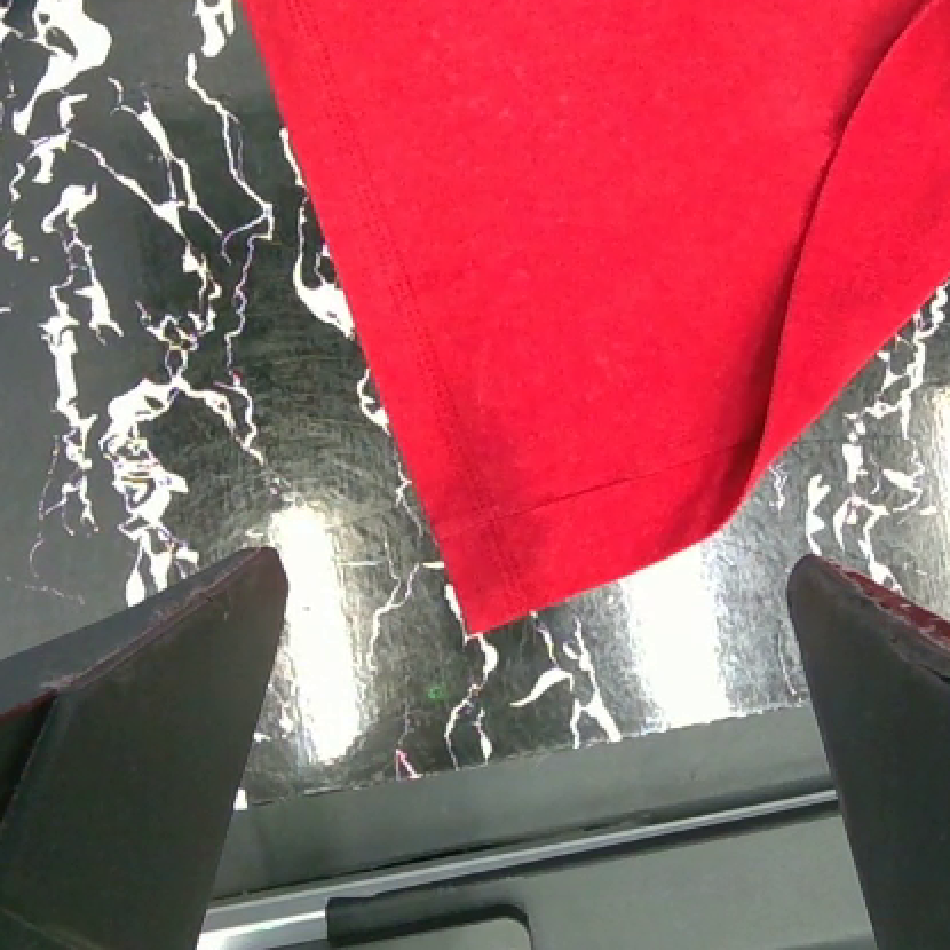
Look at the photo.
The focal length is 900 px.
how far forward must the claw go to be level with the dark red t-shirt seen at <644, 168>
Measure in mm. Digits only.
220
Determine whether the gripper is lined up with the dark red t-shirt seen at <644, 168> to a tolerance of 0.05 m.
no
